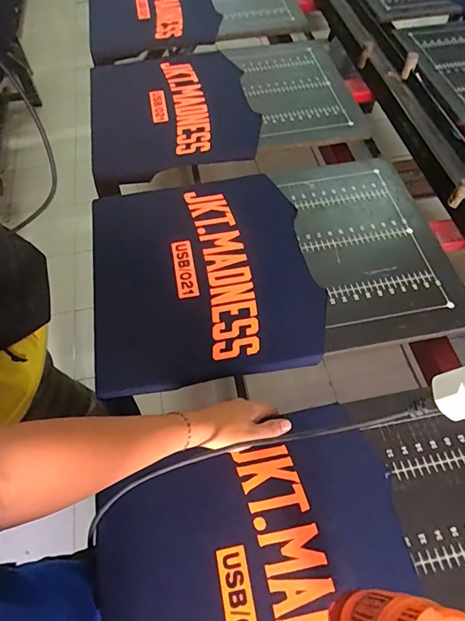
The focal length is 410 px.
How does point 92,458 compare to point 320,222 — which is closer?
point 92,458

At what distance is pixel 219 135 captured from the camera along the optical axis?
89.9 centimetres

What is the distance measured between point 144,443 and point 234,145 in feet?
2.26

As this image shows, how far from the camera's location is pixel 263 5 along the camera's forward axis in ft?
3.96

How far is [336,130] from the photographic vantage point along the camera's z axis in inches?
35.38

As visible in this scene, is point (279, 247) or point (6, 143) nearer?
point (279, 247)

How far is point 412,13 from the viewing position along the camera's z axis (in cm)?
118.0

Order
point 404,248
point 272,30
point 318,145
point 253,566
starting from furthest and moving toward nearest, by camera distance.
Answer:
point 272,30
point 318,145
point 404,248
point 253,566

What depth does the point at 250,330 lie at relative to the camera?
0.64m

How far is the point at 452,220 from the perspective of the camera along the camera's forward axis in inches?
30.06

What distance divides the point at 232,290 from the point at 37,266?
31.7 cm

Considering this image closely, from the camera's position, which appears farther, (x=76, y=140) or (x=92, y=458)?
(x=76, y=140)

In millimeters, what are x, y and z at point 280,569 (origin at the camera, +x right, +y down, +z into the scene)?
(56, 300, 473)

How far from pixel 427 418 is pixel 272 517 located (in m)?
0.25

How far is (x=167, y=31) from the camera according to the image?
115.4cm

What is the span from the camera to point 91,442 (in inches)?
15.31

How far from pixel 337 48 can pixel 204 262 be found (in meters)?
0.73

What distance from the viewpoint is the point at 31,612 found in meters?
0.31

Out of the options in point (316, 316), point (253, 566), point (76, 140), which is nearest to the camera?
point (253, 566)

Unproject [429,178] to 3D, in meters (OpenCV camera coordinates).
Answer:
(0.404, -0.270, 0.836)

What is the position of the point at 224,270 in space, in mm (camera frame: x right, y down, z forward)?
(-14, -69, 703)

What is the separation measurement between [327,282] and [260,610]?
17.98 inches

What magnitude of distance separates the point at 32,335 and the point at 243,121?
2.078ft
